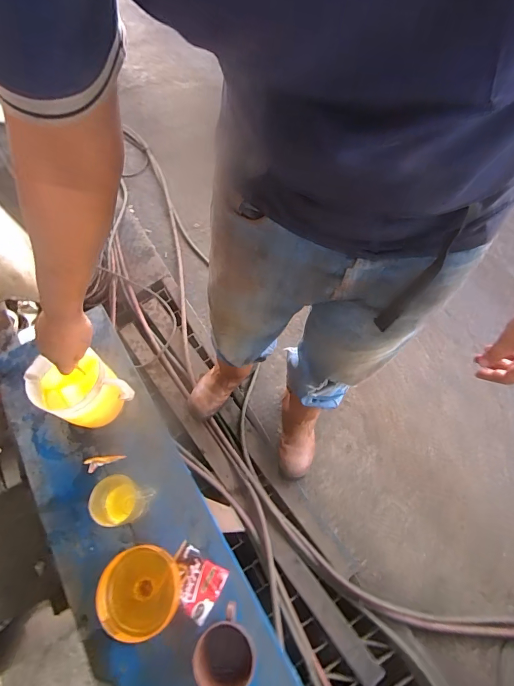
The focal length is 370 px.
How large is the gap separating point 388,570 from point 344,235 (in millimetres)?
1024

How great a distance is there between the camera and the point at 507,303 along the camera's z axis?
1568 mm

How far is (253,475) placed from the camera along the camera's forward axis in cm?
118.0

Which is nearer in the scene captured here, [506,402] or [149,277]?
[506,402]

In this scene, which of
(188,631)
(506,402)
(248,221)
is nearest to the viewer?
(248,221)

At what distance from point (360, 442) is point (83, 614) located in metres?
0.89

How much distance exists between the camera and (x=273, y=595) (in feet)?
3.46

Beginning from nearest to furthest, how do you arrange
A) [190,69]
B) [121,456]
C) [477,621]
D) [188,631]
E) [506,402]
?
[188,631] → [121,456] → [477,621] → [506,402] → [190,69]

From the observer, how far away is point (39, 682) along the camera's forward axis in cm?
102.7

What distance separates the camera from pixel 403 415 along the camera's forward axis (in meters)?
1.27

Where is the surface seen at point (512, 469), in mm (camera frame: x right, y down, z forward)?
(820, 405, 1200)

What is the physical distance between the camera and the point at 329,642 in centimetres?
101.7

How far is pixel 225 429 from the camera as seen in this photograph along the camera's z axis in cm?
124.9

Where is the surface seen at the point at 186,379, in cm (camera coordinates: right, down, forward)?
(-25.1, 13.1, 133.3)

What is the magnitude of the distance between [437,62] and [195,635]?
768 mm

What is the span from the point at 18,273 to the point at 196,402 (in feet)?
2.76

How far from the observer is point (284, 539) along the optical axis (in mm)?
1112

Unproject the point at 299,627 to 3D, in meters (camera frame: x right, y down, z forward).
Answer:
(0.117, 0.779, 1.025)

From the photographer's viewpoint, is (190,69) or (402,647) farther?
(190,69)

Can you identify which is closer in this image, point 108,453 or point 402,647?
point 108,453

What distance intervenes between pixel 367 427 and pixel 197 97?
2.00 metres

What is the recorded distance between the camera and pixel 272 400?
1.30 meters

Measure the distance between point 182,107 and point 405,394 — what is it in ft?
6.16
